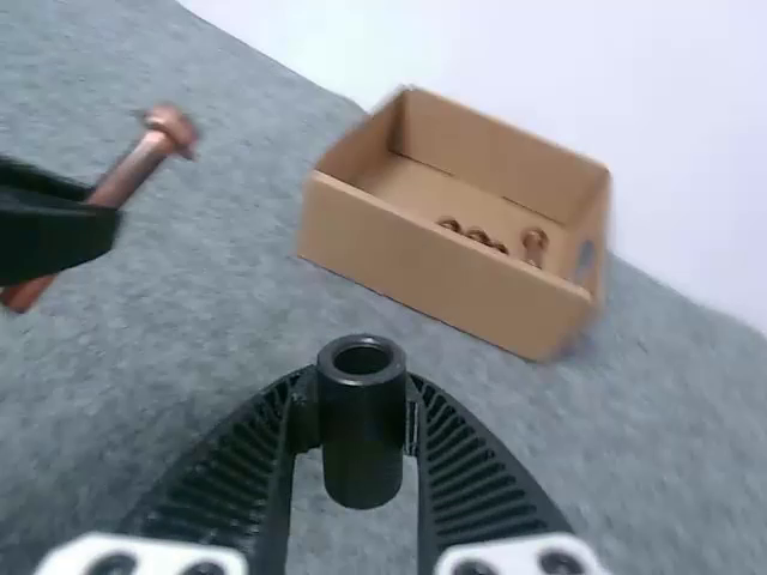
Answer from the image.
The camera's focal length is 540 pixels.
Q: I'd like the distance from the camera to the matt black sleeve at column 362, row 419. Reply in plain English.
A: It's 12 cm away.
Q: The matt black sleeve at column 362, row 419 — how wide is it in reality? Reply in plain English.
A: I'd put it at 2 cm.
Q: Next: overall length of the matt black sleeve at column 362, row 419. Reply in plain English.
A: Somewhere around 4 cm.
